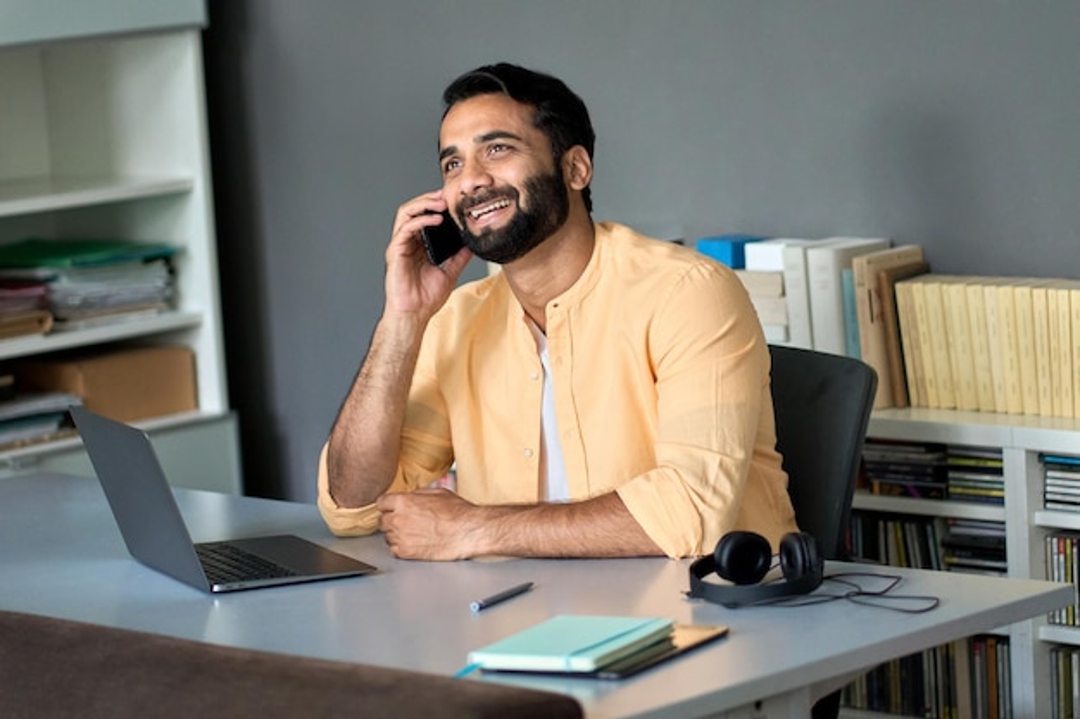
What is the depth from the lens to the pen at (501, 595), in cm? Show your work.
Opposite edges: (470, 610), (534, 585)
True size across the view ≈ 8.7 cm
Size in pixels = √((534 − 470)² + (610 − 585)²) = 69 px
Focal length ≈ 2660 px
Depth = focal length × true size / size in pixels = 2660 × 8.7 / 69 = 335.4 cm
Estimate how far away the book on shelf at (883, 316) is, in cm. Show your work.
Opposite edges: (887, 248), (904, 407)
True size across the view ≈ 32.2 cm
Size in pixels = √((904 − 887)² + (407 − 248)²) = 160 px
Depth = focal length × true size / size in pixels = 2660 × 32.2 / 160 = 535.3 cm
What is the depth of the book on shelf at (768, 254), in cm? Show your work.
Opposite edges: (744, 245), (787, 245)
True size across the view ≈ 9.0 cm
Size in pixels = 787 − 744 = 43 px
Depth = focal length × true size / size in pixels = 2660 × 9.0 / 43 = 556.7 cm
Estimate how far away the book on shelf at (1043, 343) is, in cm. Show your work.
Opposite edges: (1039, 286), (1044, 416)
True size across the view ≈ 24.7 cm
Size in pixels = √((1044 − 1039)² + (416 − 286)²) = 130 px
Depth = focal length × true size / size in pixels = 2660 × 24.7 / 130 = 505.4 cm
